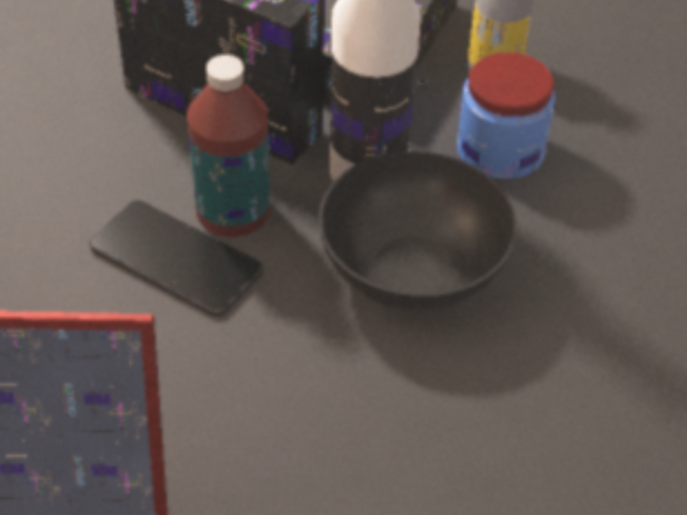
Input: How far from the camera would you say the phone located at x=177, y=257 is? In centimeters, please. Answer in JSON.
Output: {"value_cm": 124}
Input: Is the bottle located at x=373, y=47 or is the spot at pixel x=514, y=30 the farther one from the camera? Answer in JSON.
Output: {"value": "spot at pixel x=514, y=30"}
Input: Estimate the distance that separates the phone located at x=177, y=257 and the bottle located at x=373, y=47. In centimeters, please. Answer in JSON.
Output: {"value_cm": 26}
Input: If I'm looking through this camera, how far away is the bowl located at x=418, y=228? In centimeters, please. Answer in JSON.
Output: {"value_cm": 127}
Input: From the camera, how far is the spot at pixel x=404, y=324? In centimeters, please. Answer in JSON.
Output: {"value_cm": 120}
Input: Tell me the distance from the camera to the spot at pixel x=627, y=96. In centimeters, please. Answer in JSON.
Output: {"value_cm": 141}
